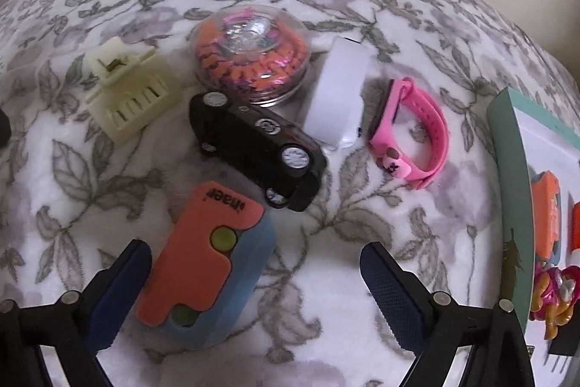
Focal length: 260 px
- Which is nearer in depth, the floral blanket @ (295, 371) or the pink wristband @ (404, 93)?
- The floral blanket.
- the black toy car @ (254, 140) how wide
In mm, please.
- ~32 mm.
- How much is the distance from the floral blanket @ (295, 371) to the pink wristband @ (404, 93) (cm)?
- ~16.8 cm.
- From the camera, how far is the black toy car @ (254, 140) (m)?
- ~0.108 m.
